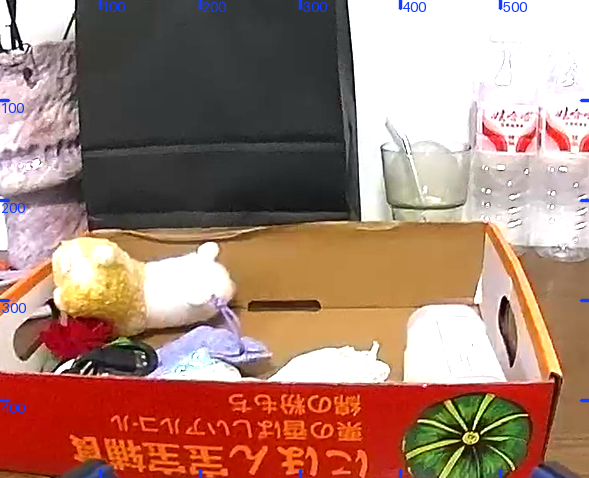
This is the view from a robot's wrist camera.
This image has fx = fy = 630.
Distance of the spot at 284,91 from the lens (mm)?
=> 515 millimeters.
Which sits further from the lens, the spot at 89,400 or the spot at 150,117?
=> The spot at 150,117.
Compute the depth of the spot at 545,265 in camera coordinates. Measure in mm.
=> 562 millimeters.
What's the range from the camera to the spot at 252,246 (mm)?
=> 488 millimeters.
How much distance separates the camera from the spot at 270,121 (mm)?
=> 527 millimeters.
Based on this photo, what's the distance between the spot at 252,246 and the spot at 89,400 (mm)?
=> 226 millimeters.
